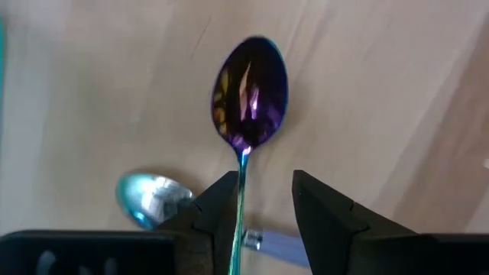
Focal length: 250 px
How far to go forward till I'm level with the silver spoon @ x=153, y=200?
1.2 cm
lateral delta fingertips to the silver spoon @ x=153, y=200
5.8 cm to the left
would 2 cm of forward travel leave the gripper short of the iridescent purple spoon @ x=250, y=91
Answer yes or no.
no
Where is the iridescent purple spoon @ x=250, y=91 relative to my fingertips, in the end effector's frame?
0.8 cm to the left, then 3.9 cm up, then 0.9 cm forward
